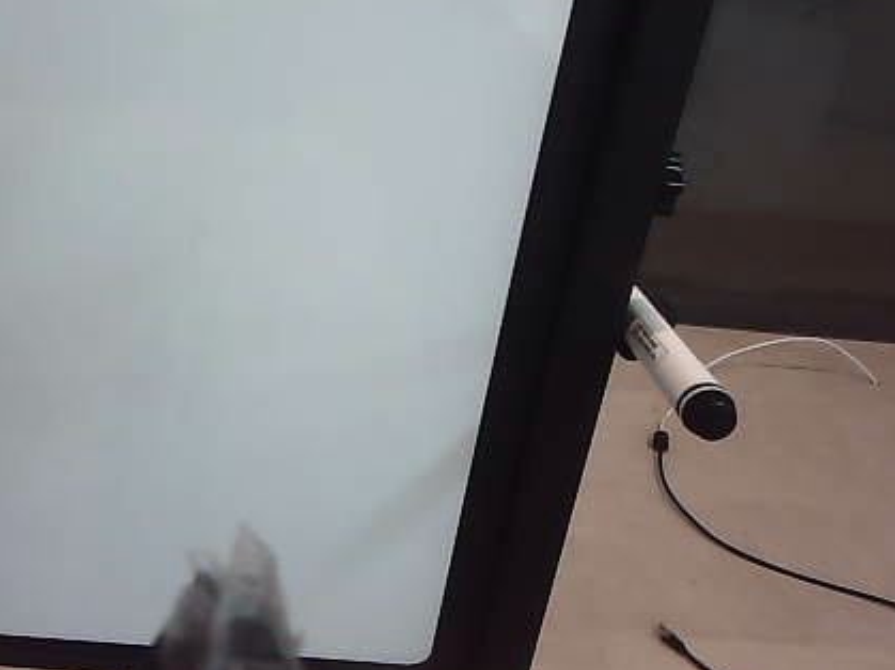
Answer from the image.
Which way should the whiteboard near (92, 135) slide to get farther from the centre of the photo, right or left? Return JSON.
=> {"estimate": "left"}
To back off from the pen near (678, 368), should the gripper head right or left in the camera's view? Return JSON.
=> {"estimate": "left"}
